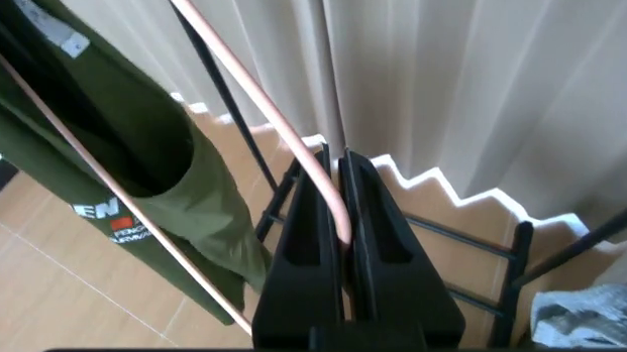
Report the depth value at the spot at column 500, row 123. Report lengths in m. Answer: 0.757
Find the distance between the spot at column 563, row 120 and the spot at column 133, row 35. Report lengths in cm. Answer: 108.5
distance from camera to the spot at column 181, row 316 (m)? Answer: 0.980
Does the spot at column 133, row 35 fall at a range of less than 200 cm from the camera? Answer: yes
